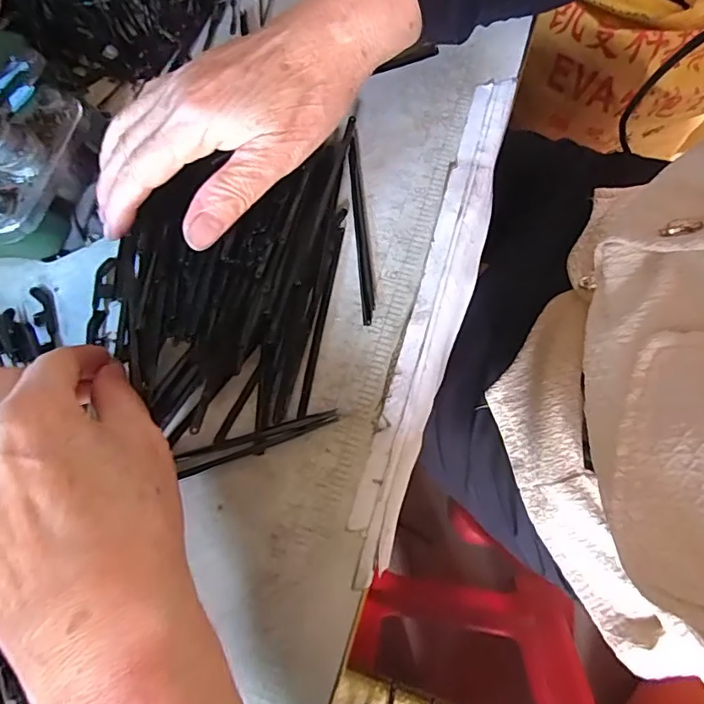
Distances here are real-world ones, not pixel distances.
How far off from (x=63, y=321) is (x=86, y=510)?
13.7 centimetres

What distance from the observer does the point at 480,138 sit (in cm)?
26.8

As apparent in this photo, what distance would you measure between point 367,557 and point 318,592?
26 mm

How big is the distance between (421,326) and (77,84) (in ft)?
0.84

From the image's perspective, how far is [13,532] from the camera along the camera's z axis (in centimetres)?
19.0

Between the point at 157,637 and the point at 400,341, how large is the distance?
0.480 feet

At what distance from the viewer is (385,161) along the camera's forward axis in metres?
0.28

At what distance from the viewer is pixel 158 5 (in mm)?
305

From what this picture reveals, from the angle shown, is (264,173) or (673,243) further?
(264,173)

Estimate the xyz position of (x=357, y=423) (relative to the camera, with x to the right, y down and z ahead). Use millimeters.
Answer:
(5, 32, 261)

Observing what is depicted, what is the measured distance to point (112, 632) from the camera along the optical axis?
183mm

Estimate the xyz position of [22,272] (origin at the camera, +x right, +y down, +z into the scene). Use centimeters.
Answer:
(-17.6, -4.7, 29.8)

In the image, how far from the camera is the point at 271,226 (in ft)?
0.84

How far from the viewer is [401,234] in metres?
0.27

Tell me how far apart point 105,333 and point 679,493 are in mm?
269

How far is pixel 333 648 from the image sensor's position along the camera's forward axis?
252 millimetres

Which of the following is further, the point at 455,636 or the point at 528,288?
the point at 455,636

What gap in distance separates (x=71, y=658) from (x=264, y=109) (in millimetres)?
202

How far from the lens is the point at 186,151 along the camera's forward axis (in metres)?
0.23

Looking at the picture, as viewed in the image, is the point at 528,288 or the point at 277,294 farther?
the point at 528,288

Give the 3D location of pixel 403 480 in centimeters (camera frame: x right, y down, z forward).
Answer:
(2.7, 5.7, 25.4)

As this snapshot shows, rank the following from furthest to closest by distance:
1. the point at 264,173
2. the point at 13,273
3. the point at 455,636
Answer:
the point at 455,636 → the point at 13,273 → the point at 264,173

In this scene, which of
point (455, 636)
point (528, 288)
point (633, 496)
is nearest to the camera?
point (633, 496)
